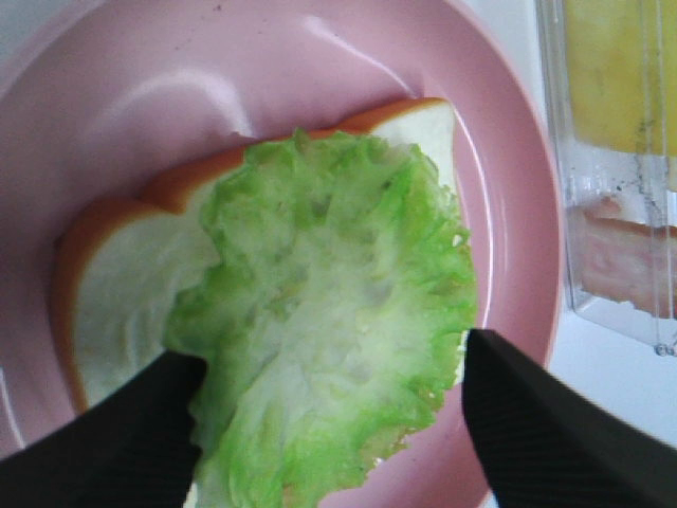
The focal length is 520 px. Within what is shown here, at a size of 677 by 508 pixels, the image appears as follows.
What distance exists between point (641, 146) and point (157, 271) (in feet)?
0.65

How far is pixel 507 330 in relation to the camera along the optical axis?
0.723 ft

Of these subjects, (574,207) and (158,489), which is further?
(574,207)

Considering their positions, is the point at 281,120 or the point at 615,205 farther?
the point at 615,205

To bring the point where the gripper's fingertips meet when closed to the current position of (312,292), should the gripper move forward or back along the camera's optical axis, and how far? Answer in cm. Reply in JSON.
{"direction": "forward", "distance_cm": 2.1}

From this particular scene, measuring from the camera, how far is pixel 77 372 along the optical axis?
0.12m

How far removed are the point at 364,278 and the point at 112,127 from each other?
7.8 centimetres

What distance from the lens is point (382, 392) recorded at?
0.553 ft

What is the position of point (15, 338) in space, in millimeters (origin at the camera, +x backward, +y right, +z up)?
(-122, -75, -25)

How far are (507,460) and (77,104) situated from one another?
0.390 feet

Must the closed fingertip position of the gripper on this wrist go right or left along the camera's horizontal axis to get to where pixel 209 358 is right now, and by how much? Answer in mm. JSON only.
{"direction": "left", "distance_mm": 28}

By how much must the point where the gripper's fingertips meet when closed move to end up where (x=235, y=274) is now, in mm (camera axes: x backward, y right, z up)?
(-6, -24, 21)

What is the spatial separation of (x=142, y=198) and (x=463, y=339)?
11.8 cm

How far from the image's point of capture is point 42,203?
123 millimetres

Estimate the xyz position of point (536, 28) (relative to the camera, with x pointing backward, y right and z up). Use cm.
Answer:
(-23.7, 9.0, 9.1)

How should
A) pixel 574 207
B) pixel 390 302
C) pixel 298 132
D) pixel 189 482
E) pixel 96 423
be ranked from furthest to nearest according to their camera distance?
pixel 574 207
pixel 390 302
pixel 298 132
pixel 189 482
pixel 96 423

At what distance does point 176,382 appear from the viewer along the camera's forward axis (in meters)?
0.10

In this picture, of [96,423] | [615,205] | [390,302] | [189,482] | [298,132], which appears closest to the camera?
[96,423]

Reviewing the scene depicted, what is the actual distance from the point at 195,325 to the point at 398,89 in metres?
0.11

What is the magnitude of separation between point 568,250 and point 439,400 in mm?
132

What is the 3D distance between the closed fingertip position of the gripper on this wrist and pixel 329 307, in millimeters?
27

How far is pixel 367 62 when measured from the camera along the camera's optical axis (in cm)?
17.1

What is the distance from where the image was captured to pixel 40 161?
4.72 inches

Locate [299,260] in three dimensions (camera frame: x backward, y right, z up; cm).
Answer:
(-14.0, -1.0, -0.8)

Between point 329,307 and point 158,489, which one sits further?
point 329,307

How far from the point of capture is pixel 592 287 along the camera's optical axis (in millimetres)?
266

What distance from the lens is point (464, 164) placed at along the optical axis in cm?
20.0
